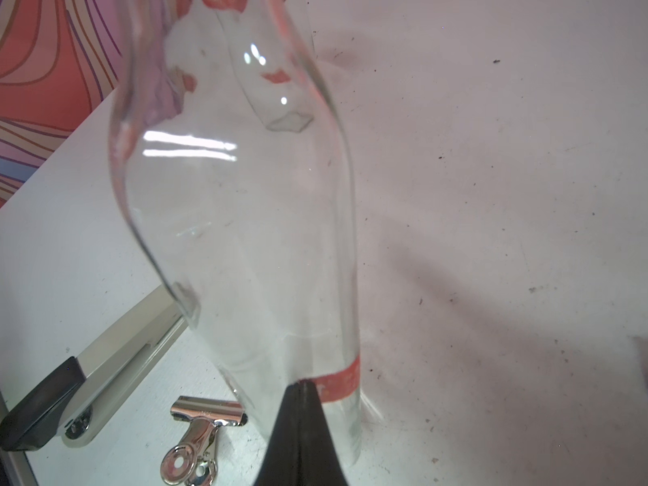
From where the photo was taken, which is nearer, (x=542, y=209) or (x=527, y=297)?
(x=527, y=297)

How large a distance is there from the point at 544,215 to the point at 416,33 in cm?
24.9

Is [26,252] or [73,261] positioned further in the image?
[26,252]

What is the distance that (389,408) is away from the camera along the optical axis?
0.649 feet

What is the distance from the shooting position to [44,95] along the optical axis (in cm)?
39.2

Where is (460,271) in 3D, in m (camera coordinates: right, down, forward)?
(0.107, 0.021, 0.226)

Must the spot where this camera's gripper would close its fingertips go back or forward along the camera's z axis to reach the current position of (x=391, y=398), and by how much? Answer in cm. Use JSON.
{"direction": "forward", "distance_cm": 10.5}

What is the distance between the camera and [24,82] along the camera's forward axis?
1.213ft

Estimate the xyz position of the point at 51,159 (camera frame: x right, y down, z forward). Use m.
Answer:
(-0.421, -0.121, 0.387)

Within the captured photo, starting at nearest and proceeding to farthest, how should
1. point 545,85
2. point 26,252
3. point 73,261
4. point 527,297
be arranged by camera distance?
point 527,297 → point 545,85 → point 73,261 → point 26,252

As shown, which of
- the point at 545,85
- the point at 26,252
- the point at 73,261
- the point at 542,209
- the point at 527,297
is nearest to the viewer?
the point at 527,297

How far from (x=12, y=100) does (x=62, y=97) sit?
0.062 meters

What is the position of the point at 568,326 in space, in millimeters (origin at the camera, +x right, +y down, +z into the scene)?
(166, 53, 200)

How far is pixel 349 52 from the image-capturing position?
0.347 meters

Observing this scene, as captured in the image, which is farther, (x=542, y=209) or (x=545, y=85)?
(x=545, y=85)

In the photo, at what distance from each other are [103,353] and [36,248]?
24.4cm

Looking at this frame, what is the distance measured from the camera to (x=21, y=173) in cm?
39.9

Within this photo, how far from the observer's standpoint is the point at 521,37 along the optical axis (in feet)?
1.006

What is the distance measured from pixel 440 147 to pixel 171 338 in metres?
0.303

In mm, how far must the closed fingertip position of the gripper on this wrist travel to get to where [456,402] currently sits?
147

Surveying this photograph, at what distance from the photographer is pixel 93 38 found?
416 millimetres

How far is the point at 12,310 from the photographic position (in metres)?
0.291

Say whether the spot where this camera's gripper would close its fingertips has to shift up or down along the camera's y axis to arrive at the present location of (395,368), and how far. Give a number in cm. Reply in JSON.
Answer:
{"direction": "down", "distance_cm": 3.6}

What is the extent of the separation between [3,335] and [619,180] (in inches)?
24.11

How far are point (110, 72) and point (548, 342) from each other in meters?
0.681

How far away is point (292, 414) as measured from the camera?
0.251 ft

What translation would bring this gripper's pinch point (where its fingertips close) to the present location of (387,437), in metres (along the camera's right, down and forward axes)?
(0.050, 0.074, 0.097)
